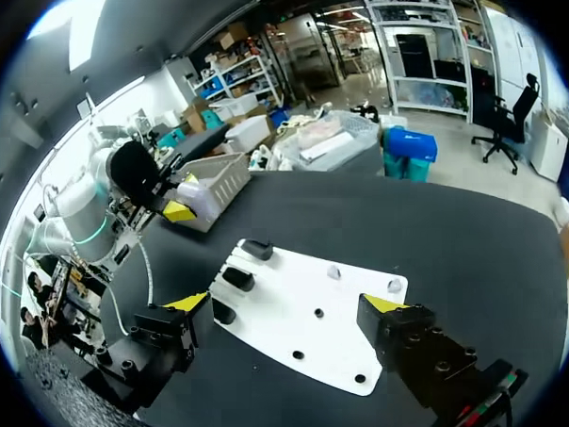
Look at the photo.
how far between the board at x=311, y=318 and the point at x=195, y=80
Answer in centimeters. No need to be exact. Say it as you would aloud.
Five hundred fifty-eight centimetres.
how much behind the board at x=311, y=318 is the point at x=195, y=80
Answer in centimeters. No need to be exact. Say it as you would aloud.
Three hundred sixty-four centimetres.
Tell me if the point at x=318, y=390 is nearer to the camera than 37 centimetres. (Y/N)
Y.
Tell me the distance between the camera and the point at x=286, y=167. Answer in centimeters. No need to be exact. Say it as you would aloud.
Ninety-one centimetres.
